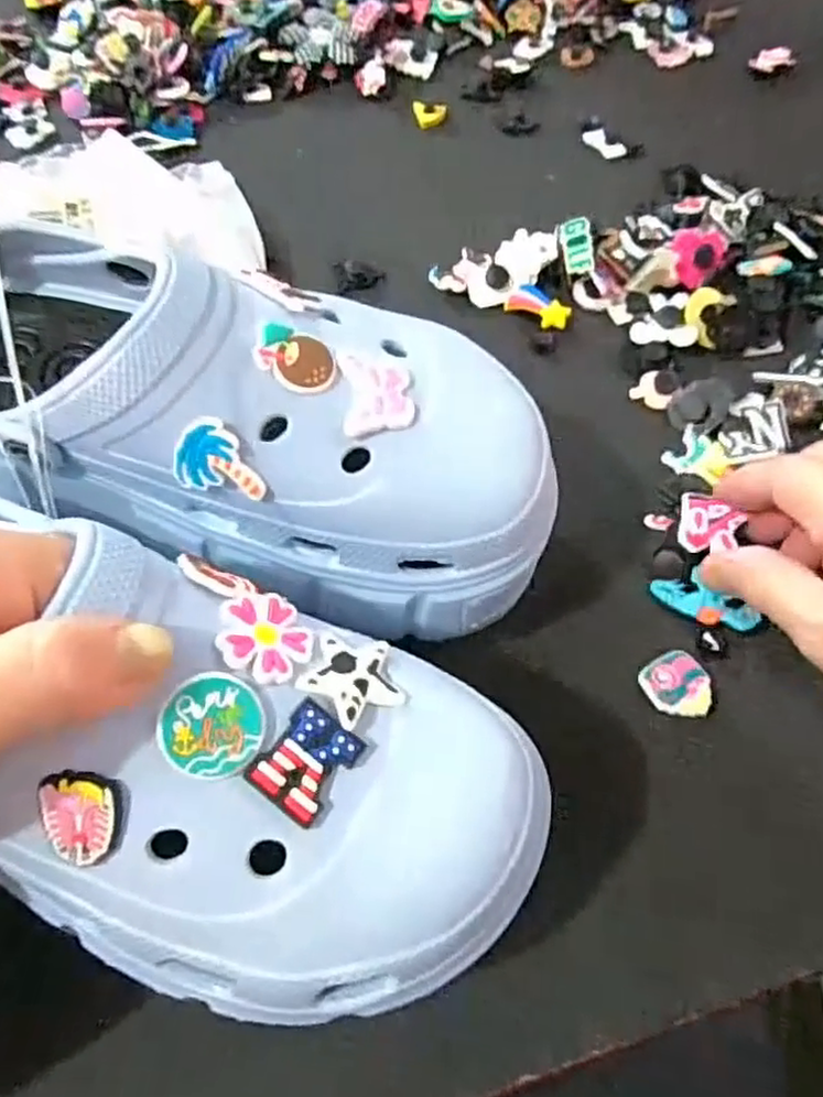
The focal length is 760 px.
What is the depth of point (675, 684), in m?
0.275
